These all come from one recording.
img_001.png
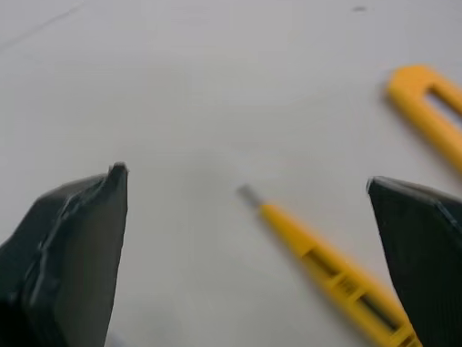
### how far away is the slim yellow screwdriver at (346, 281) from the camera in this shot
Looks like 0.125 m.

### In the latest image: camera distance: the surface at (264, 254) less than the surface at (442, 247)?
no

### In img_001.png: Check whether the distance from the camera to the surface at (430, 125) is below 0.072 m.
no

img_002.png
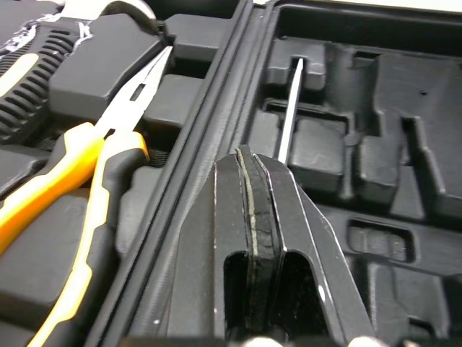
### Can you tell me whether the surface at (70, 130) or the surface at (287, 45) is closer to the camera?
I'd say the surface at (70, 130).

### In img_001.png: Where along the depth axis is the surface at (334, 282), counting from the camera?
The camera is 0.126 m from the surface at (334, 282).

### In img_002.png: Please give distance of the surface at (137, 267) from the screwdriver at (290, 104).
Just about 0.095 m.

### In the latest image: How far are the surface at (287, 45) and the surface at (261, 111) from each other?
Straight line: 0.051 m.

